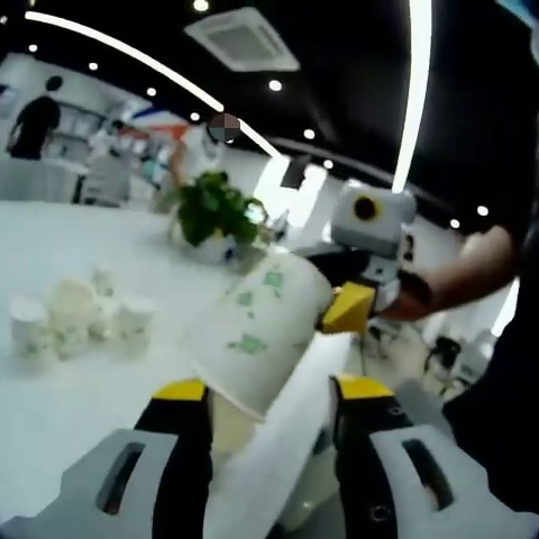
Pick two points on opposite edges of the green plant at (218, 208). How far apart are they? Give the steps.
True size ≈ 29.2 cm
Edge pixels: (178, 210), (263, 206)
Apparent size = √((263 - 178)² + (210 - 206)²) = 85 px
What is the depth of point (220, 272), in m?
0.814
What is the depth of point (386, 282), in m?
0.168
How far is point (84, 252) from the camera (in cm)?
50.2
